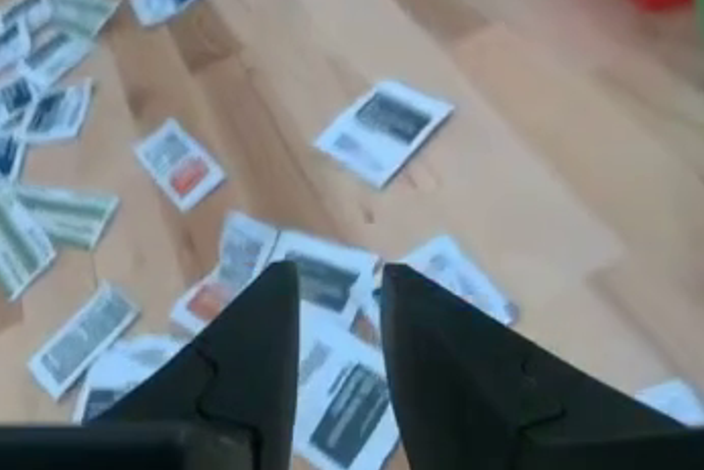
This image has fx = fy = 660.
Along the gripper's pointing direction, the green-striped packet at (7, 232) lies ahead of the fingertips by twenty-five centimetres.
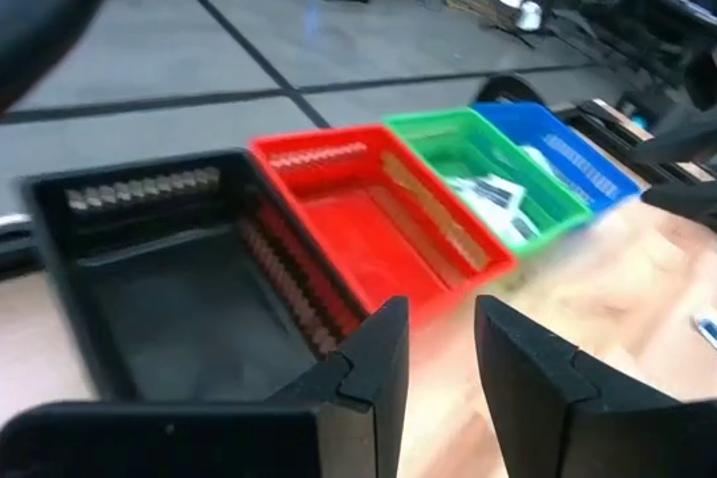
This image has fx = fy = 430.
Along the gripper's pointing direction, the green bin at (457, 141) lies ahead of the fingertips by thirty-two centimetres.
